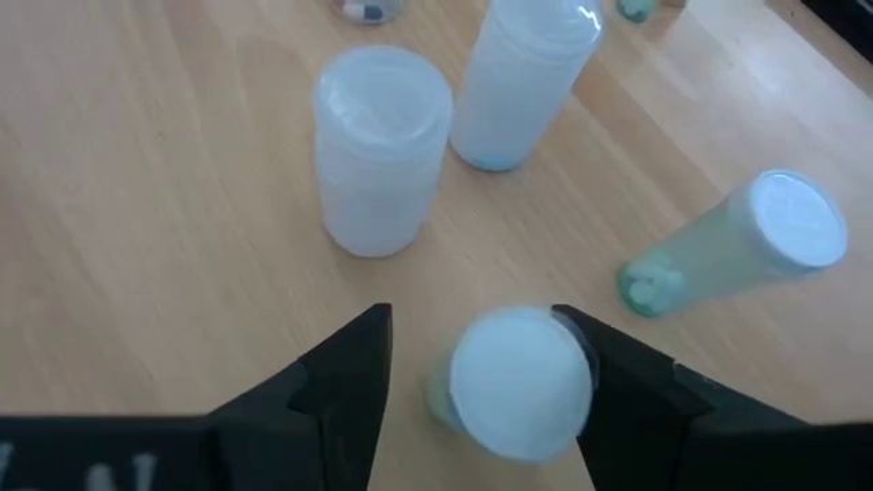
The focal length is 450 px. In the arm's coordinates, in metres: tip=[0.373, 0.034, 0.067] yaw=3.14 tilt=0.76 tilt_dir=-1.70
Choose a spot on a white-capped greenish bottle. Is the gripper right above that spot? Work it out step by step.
White-capped greenish bottle: pixel (512, 382)
Spot straight below the gripper: (453, 345)
Gap right in the picture ≈ 0.000 m
Gap up in the picture ≈ -0.017 m
Picture right, in the arm's axes = (cos(yaw), sin(yaw)) = (cos(3.14), sin(3.14)) = (-1.000, 0.002)
Picture up, in the arm's axes = (-sin(yaw), cos(yaw)) = (-0.002, -1.000)
Move = gap right · picture right + gap up · picture up = 0.000 · (-1.000, 0.002) + (-0.017) · (-0.002, -1.000) = (0.000, 0.017) m
Target = tip + move = (0.373, 0.034) + (0.000, 0.017) = (0.373, 0.051) m
Distance to move = √(0.000² + 0.017²) = 0.017 m
Lined up (within 0.02 m)? 0.017 < 0.02, so yes
